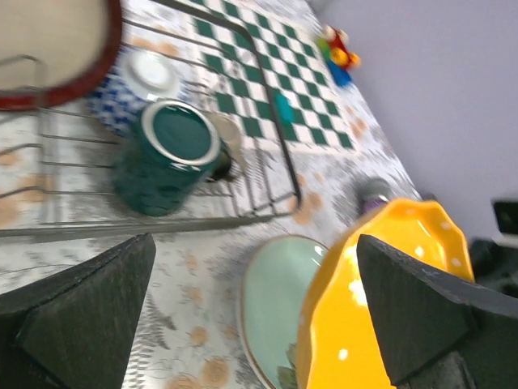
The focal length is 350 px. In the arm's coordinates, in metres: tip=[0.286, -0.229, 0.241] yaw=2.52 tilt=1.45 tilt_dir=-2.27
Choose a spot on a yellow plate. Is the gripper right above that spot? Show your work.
Yellow plate: at (338, 352)
Going straight down, the gripper lands at: (112, 330)
Offset right in the image ≈ 0.114 m
Offset up in the image ≈ -0.028 m
Image right, in the arm's axes = (cos(yaw), sin(yaw)) = (cos(2.52), sin(2.52)) = (-0.813, 0.582)
Image up, in the arm's axes = (-sin(yaw), cos(yaw)) = (-0.582, -0.813)
Move = offset right × image right + offset up × image up = 0.114 × (-0.813, 0.582) + (-0.028) × (-0.582, -0.813) = (-0.076, 0.089) m
Target = tip + move = (0.286, -0.229) + (-0.076, 0.089) = (0.210, -0.140) m
Distance to move = √((-0.076)² + 0.089²) = 0.117 m
Lined up (within 0.02 m)? 0.117 ≥ 0.02, so no
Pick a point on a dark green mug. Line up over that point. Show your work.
Dark green mug: at (167, 160)
Going straight down, the gripper lands at: (112, 330)
Offset right in the image ≈ -0.009 m, ignoring height (the point only appears right of the landing spot because of the viewpoint)
Offset up in the image ≈ 0.116 m
Image right, in the arm's axes = (cos(yaw), sin(yaw)) = (cos(2.52), sin(2.52)) = (-0.813, 0.582)
Image up, in the arm's axes = (-sin(yaw), cos(yaw)) = (-0.582, -0.813)
Move = offset right × image right + offset up × image up = -0.009 × (-0.813, 0.582) + 0.116 × (-0.582, -0.813) = (-0.060, -0.100) m
Target = tip + move = (0.286, -0.229) + (-0.060, -0.100) = (0.226, -0.329) m
Distance to move = √((-0.060)² + (-0.100)²) = 0.117 m
Lined up before moving (within 0.02 m)? 0.117 ≥ 0.02, so no
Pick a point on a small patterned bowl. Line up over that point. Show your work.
Small patterned bowl: at (143, 81)
Going straight down, the gripper lands at: (112, 330)
Offset right in the image ≈ -0.039 m, ignoring height (the point only appears right of the landing spot because of the viewpoint)
Offset up in the image ≈ 0.223 m
Image right, in the arm's axes = (cos(yaw), sin(yaw)) = (cos(2.52), sin(2.52)) = (-0.813, 0.582)
Image up, in the arm's axes = (-sin(yaw), cos(yaw)) = (-0.582, -0.813)
Move = offset right × image right + offset up × image up = -0.039 × (-0.813, 0.582) + 0.223 × (-0.582, -0.813) = (-0.098, -0.204) m
Target = tip + move = (0.286, -0.229) + (-0.098, -0.204) = (0.188, -0.433) m
Distance to move = √((-0.098)² + (-0.204)²) = 0.226 m
Lined up before moving (within 0.02 m)? 0.226 ≥ 0.02, so no
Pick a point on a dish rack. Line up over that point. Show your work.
Dish rack: at (255, 198)
Going straight down, the gripper lands at: (112, 330)
Offset right in the image ≈ 0.149 m
Offset up in the image ≈ 0.187 m
Image right, in the arm's axes = (cos(yaw), sin(yaw)) = (cos(2.52), sin(2.52)) = (-0.813, 0.582)
Image up, in the arm's axes = (-sin(yaw), cos(yaw)) = (-0.582, -0.813)
Move = offset right × image right + offset up × image up = 0.149 × (-0.813, 0.582) + 0.187 × (-0.582, -0.813) = (-0.230, -0.065) m
Target = tip + move = (0.286, -0.229) + (-0.230, -0.065) = (0.056, -0.294) m
Distance to move = √((-0.230)² + (-0.065)²) = 0.239 m
Lined up before moving (within 0.02 m)? 0.239 ≥ 0.02, so no
